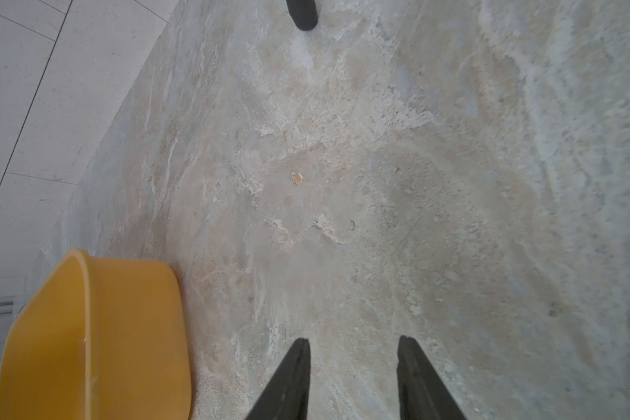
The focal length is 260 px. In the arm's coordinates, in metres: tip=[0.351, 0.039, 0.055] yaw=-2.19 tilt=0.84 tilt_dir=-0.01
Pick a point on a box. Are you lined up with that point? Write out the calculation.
Box: pixel (91, 336)
Where the gripper would land if it went straight down: (401, 324)
Offset right in the image ≈ -0.176 m
Offset up in the image ≈ -0.016 m
Image right, in the arm's axes = (cos(yaw), sin(yaw)) = (cos(-2.19), sin(-2.19)) = (-0.580, -0.814)
Image up, in the arm's axes = (-sin(yaw), cos(yaw)) = (0.814, -0.580)
Move = offset right × image right + offset up × image up = -0.176 × (-0.580, -0.814) + (-0.016) × (0.814, -0.580) = (0.089, 0.153) m
New position = tip + move = (0.351, 0.039) + (0.089, 0.153) = (0.440, 0.192) m
Distance to move = √(0.089² + 0.153²) = 0.177 m
Lined up (within 0.02 m)? 0.177 ≥ 0.02, so no
